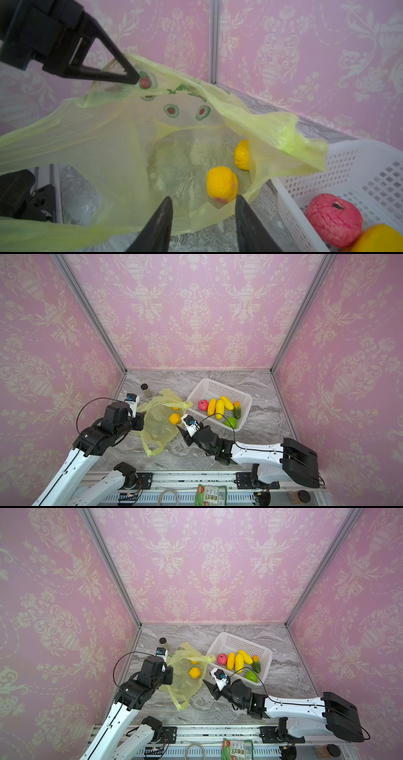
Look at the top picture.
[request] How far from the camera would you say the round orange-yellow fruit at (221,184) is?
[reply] 26.9 centimeters.
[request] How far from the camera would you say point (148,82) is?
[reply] 20.8 centimeters.
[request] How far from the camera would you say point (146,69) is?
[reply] 19.6 centimeters.
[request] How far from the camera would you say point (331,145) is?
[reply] 28.4 centimeters.
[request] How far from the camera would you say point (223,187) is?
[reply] 26.6 centimeters.
